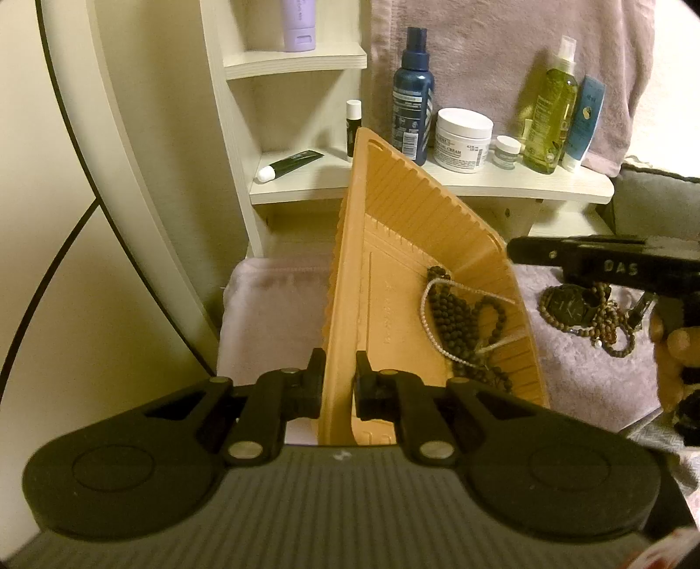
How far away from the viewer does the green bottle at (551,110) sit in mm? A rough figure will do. 287
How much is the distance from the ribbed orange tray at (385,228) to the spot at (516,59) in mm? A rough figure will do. 264
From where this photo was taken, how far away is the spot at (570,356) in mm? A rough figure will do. 282
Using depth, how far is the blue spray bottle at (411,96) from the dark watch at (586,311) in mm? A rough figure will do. 302
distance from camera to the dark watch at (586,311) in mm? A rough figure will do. 295
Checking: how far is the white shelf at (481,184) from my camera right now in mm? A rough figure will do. 321
